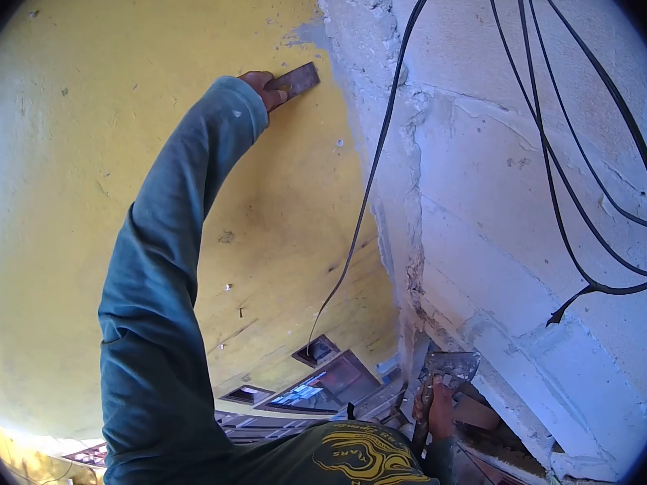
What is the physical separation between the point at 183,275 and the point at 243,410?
3.364 feet

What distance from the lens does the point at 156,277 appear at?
0.195 m

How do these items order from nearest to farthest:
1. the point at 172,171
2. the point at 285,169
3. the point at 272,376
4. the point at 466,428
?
the point at 172,171 → the point at 285,169 → the point at 272,376 → the point at 466,428

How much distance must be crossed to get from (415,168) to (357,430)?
1.496ft

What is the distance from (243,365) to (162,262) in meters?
0.592

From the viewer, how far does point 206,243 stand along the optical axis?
39.9 centimetres

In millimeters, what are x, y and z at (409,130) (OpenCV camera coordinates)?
(118, -154, 306)

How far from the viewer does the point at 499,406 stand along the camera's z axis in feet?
1.661

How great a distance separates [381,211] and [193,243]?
424mm

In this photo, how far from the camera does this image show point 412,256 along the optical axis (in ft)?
1.861

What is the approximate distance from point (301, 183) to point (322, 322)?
0.458m

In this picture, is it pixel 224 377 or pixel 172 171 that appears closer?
pixel 172 171

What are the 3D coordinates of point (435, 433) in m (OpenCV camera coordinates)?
(0.232, 0.387, 0.358)

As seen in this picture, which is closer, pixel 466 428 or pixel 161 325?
pixel 161 325

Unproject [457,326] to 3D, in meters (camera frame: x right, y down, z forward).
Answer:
(0.372, 0.232, 0.591)

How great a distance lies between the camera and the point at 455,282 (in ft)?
1.587

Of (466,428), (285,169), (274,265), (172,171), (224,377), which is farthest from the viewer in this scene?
(466,428)

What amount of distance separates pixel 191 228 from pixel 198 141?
8.6 cm

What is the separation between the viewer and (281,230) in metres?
0.466

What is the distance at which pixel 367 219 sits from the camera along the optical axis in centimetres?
56.2

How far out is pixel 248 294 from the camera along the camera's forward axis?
1.692 ft

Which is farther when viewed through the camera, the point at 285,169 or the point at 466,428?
the point at 466,428

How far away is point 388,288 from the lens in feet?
2.681
